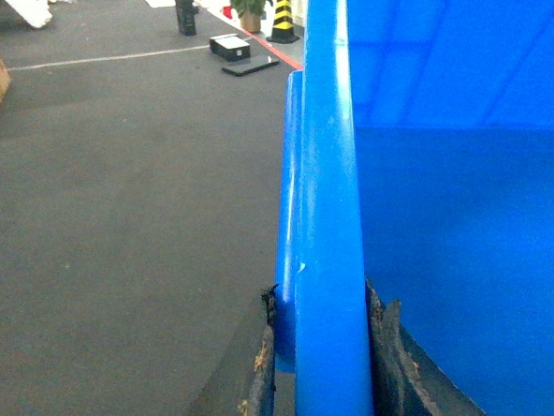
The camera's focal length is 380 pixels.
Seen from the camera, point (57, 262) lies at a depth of 0.495 metres.
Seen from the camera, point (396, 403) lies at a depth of 0.070 metres.
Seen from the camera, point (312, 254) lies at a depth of 0.086 metres.
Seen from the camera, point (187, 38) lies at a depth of 1.335 metres.
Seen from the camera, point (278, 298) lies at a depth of 0.088 metres.
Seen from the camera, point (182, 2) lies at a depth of 1.297 metres.
